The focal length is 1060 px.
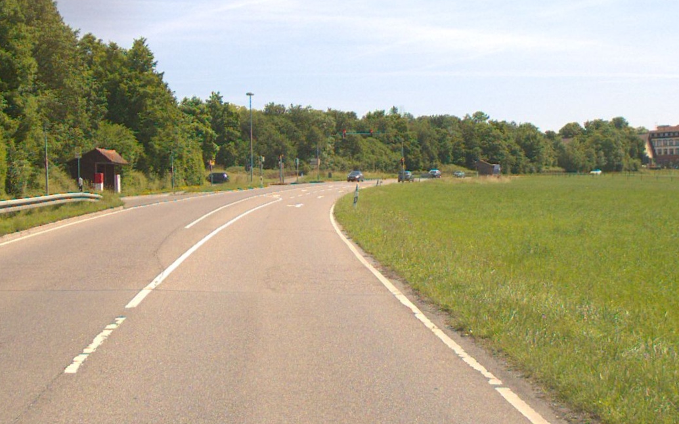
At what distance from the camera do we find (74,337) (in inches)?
390

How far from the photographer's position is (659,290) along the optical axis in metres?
13.7

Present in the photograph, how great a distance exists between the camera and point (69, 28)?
67663 mm

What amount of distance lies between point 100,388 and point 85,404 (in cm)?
56

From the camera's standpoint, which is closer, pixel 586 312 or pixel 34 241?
pixel 586 312

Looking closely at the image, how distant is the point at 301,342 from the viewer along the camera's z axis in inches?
384

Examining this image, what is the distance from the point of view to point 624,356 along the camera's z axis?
8.43m

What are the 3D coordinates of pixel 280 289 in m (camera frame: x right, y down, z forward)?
(-0.82, 1.01, 14.57)

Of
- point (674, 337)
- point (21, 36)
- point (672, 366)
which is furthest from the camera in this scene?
point (21, 36)

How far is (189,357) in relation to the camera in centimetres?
888

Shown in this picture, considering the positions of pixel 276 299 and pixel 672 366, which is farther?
pixel 276 299

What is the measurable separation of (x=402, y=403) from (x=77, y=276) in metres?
9.65

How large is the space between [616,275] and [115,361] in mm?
9411

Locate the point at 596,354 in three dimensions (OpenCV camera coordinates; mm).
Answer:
(2024, 1071, 8579)

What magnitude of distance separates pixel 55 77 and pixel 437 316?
58.1 meters

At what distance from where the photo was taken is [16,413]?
6.59 m

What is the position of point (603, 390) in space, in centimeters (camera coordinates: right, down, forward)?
(177, 114, 731)

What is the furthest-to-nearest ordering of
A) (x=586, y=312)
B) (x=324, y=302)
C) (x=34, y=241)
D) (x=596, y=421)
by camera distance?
(x=34, y=241)
(x=324, y=302)
(x=586, y=312)
(x=596, y=421)

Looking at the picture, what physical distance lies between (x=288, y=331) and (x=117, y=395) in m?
3.42

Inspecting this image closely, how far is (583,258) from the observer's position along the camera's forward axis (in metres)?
18.2

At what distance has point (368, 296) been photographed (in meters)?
13.9

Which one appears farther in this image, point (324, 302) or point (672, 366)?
point (324, 302)

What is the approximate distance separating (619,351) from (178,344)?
12.5ft
